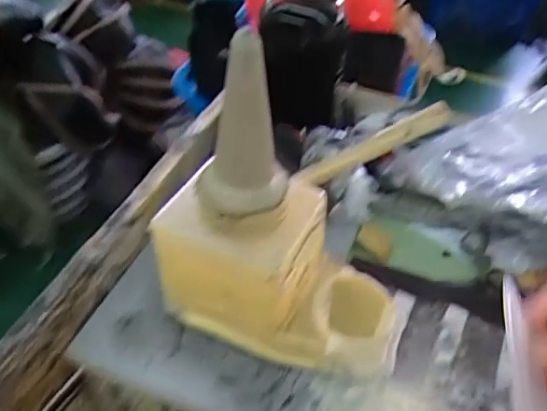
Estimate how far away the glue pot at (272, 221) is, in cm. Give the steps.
Endpoints: (439, 101), (335, 371)
Real size ≈ 23.6 cm
Size in pixels = √((439 - 335)² + (371 - 101)²) = 289 px
Focal length ≈ 530 px
Distance from the camera = focal length × real size / size in pixels = 530 × 23.6 / 289 = 43.3 cm
